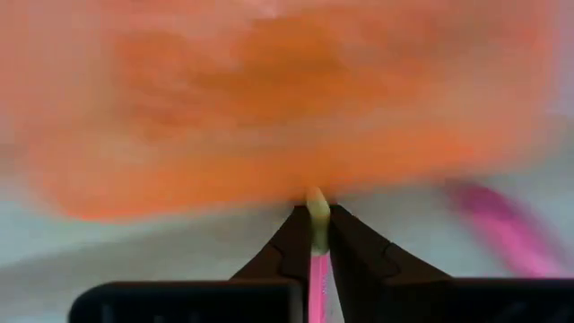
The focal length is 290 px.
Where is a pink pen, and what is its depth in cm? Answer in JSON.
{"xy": [505, 227], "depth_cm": 10.7}
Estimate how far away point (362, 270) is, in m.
0.068
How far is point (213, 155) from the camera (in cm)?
10.1
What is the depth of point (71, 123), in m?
0.098
